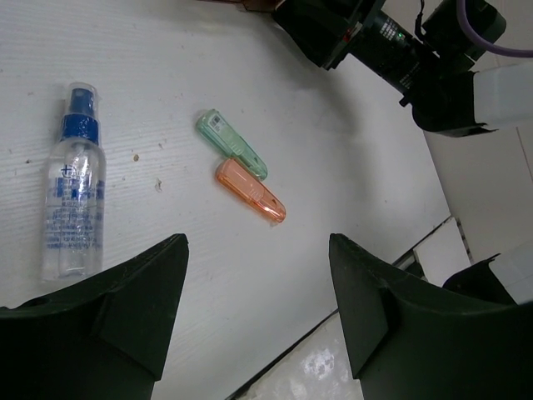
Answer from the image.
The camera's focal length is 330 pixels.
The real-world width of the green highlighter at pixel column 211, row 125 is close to 25 millimetres.
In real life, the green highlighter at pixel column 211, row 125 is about 84 millimetres long.
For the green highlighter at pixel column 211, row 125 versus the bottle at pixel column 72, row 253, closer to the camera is the bottle.
